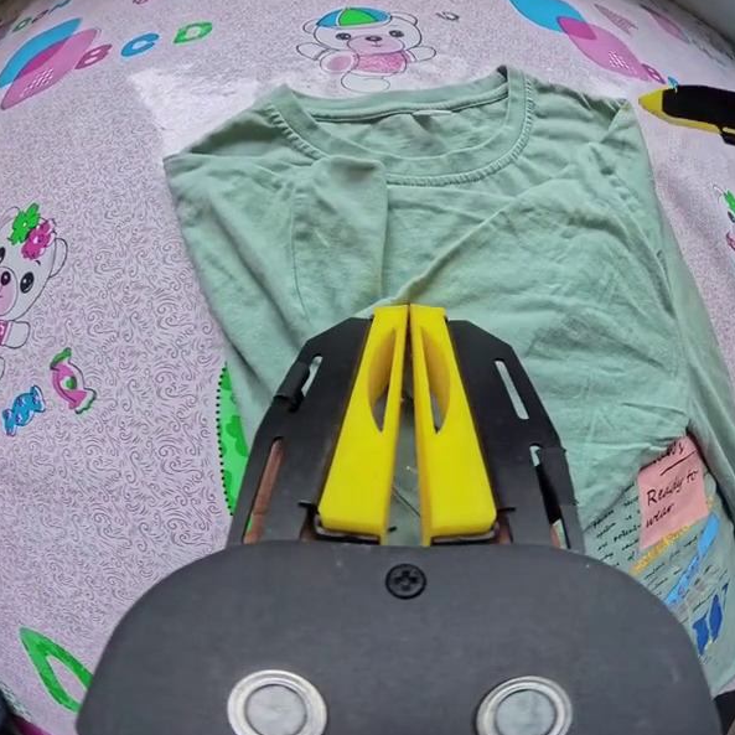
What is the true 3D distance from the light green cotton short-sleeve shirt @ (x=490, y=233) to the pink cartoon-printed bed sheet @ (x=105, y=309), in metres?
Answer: 0.241 m
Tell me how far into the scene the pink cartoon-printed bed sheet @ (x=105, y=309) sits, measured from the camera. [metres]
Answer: 0.178 m
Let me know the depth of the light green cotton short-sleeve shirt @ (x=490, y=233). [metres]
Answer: 0.195 m
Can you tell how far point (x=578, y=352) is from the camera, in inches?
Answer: 7.6 in
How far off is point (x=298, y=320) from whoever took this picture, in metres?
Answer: 0.172 m
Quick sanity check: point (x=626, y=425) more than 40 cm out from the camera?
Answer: nope
